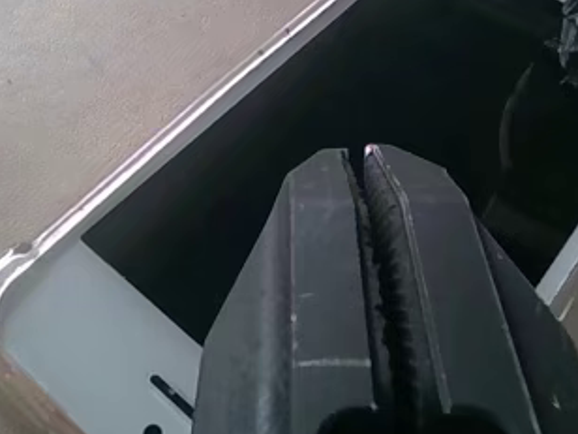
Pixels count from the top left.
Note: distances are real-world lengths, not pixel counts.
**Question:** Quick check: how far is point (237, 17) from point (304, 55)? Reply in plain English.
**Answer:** 0.7 in or so.

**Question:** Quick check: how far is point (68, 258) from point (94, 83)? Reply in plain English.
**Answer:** 1.4 in or so.

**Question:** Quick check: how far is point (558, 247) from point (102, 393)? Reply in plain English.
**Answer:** 2.7 in or so.

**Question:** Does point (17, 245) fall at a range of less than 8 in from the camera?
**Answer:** yes

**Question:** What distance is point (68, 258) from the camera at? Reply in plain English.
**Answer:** It's roughly 3.9 in from the lens.

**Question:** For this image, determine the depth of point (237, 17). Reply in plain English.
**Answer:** Looks like 5.3 in.

